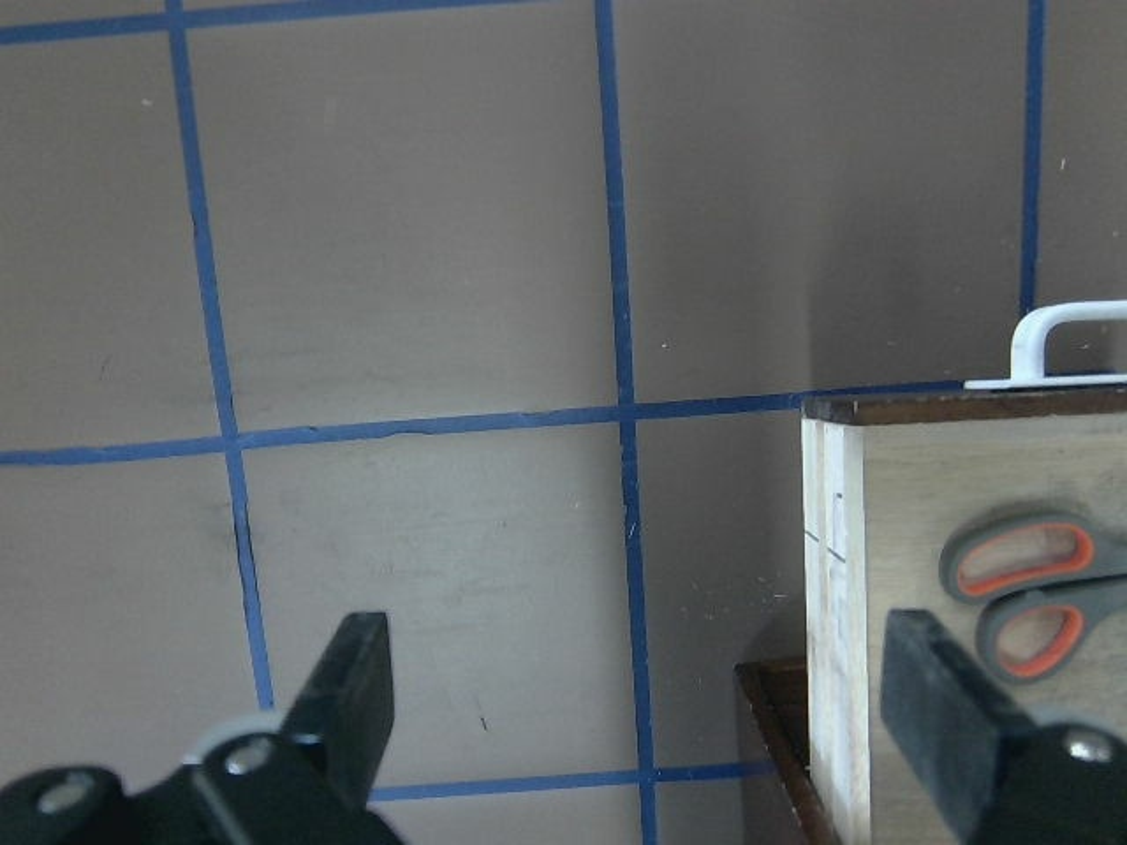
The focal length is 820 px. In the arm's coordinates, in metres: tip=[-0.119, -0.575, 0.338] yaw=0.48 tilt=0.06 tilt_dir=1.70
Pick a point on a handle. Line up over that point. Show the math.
Handle: pixel (1031, 632)
Where the gripper would land: (598, 402)
Gap right in the picture ≈ 0.202 m
Gap up in the picture ≈ -0.099 m
Picture right, in the arm's axes = (cos(yaw), sin(yaw)) = (cos(0.48), sin(0.48)) = (0.887, 0.462)
Picture up, in the arm's axes = (-sin(yaw), cos(yaw)) = (-0.462, 0.887)
Move = gap right * picture right + gap up * picture up = 0.202 * (0.887, 0.462) + (-0.099) * (-0.462, 0.887) = (0.225, 0.006) m
Goal = tip + move = (-0.119, -0.575) + (0.225, 0.006) = (0.106, -0.569) m
Distance to move = sqrt(0.225^2 + 0.006^2) = 0.225 m
Lined up before the move (within 0.02 m)? 0.225 >= 0.02, so no
